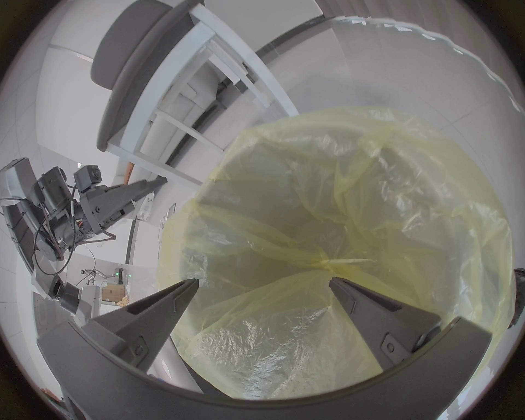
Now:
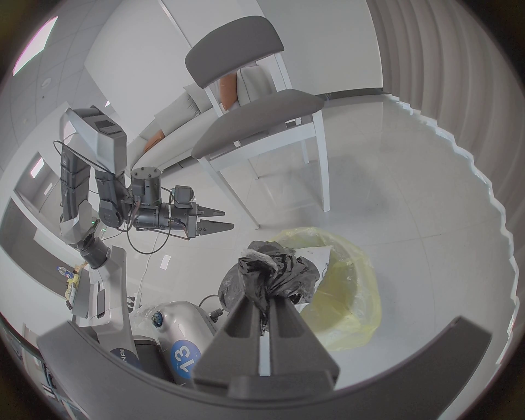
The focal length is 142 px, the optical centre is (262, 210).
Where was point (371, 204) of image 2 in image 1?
[364, 106]
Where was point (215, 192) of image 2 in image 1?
[190, 189]
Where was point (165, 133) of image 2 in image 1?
[133, 160]
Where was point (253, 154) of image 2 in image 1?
[153, 104]
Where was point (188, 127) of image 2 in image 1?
[145, 142]
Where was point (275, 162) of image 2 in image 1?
[236, 125]
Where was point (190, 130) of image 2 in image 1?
[148, 143]
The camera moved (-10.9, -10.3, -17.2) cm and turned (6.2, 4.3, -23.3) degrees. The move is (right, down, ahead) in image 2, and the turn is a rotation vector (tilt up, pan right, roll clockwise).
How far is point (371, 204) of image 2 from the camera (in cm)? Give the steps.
Same point in image 1: (364, 106)
Lens distortion: too large to triangulate
Depth: about 51.9 cm
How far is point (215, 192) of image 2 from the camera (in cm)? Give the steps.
Same point in image 1: (190, 189)
Lens distortion: too large to triangulate
Depth: about 101.6 cm
